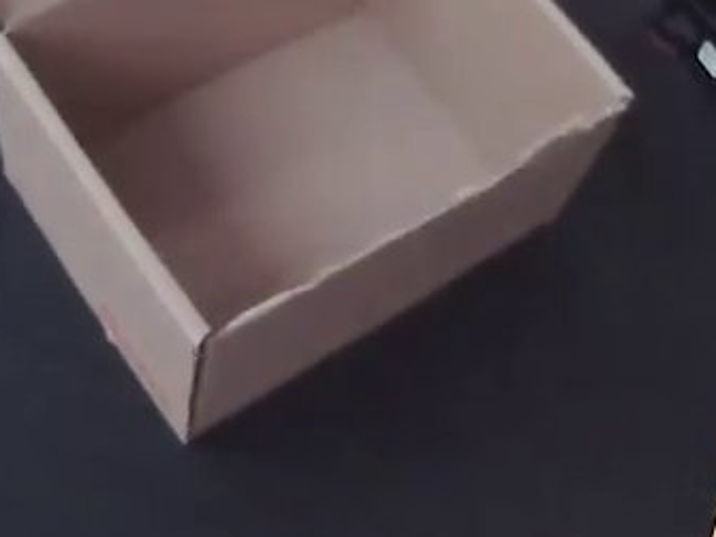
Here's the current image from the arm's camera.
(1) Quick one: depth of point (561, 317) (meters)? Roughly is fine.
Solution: approx. 0.45 meters
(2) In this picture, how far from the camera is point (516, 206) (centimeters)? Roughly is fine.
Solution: approx. 41 centimeters
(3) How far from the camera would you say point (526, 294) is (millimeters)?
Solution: approx. 449 millimeters
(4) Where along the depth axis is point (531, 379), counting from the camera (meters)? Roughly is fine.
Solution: approx. 0.43 meters
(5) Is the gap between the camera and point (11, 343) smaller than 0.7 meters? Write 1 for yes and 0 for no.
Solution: 1
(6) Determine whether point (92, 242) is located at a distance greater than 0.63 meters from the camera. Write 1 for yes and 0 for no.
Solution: 0
